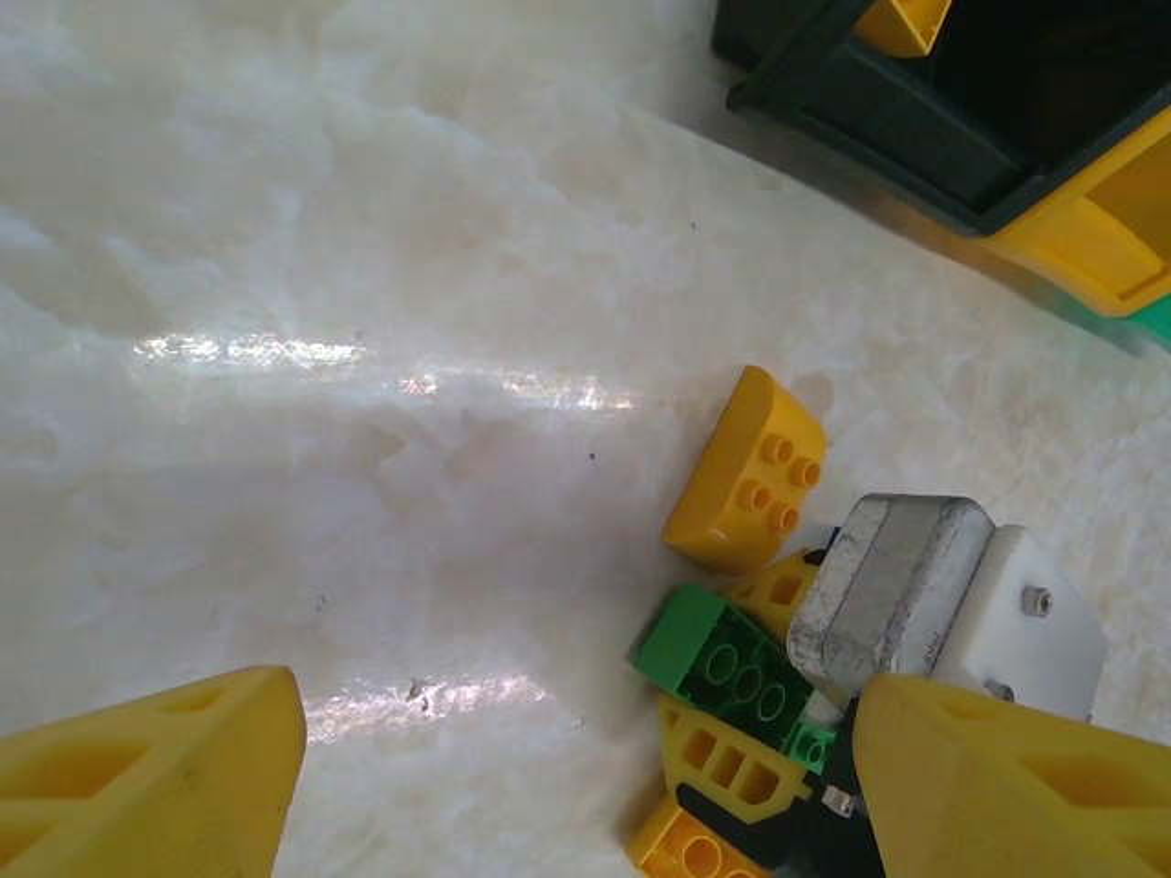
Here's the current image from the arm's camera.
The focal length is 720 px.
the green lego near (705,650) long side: 5.2 cm
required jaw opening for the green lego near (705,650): 3.0 cm
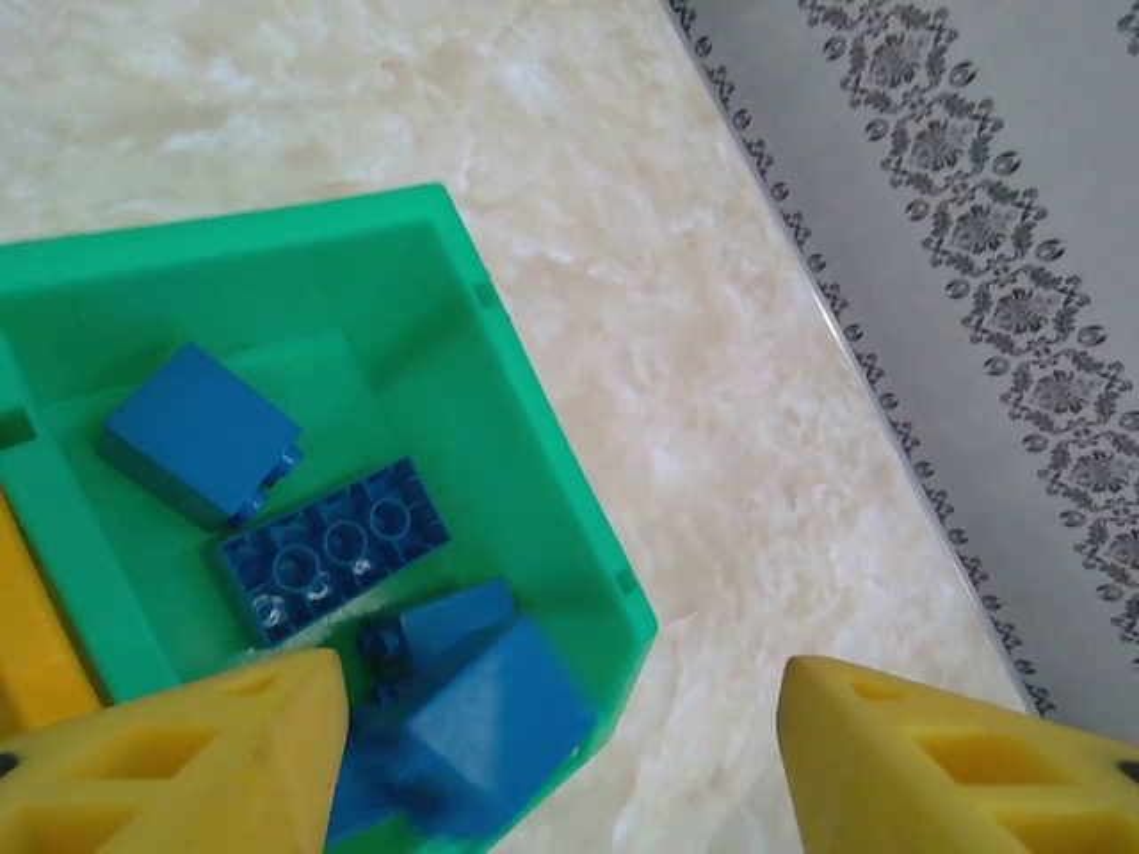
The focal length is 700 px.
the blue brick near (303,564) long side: 6.2 cm
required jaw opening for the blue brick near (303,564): 3.0 cm
